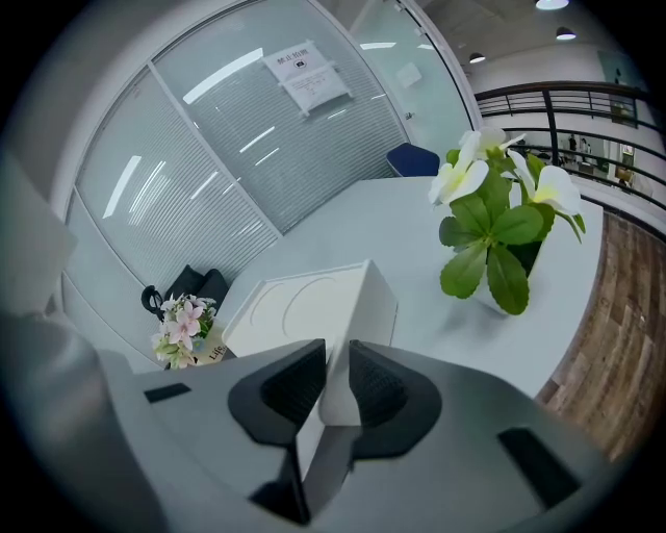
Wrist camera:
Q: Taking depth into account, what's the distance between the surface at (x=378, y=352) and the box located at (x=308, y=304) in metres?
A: approximately 0.105 m
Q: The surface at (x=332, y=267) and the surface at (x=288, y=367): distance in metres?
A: approximately 0.286 m
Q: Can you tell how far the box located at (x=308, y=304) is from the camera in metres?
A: approximately 0.176 m
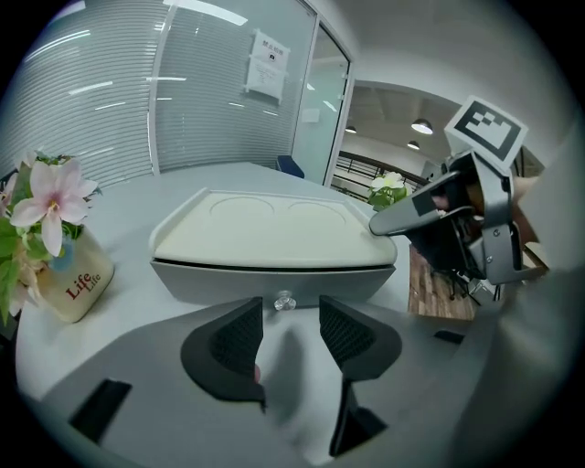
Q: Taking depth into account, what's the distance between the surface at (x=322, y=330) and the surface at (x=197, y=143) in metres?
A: approximately 0.959 m
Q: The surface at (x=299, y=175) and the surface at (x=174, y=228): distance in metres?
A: approximately 1.229 m
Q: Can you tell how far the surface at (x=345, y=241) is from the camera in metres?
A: approximately 0.146 m
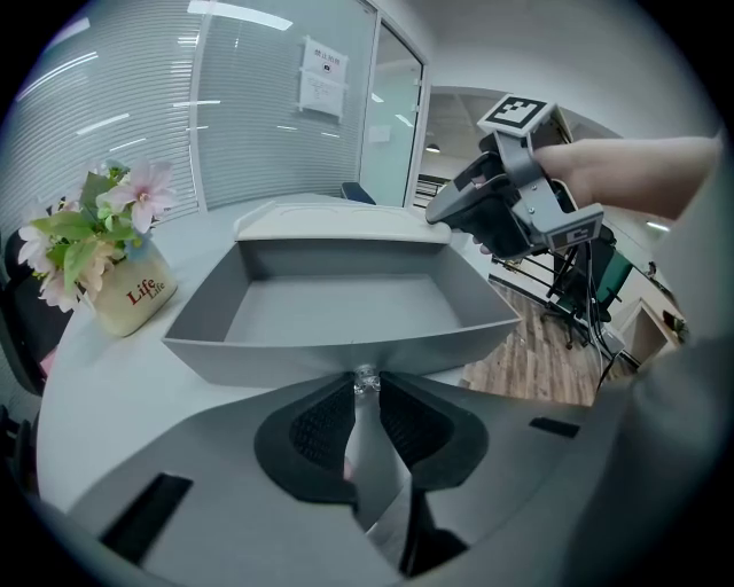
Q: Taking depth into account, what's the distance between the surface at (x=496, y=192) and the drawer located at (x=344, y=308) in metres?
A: approximately 0.198 m
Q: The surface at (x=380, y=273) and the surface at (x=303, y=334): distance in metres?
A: approximately 0.122 m
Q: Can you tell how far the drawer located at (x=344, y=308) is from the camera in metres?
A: approximately 0.167 m
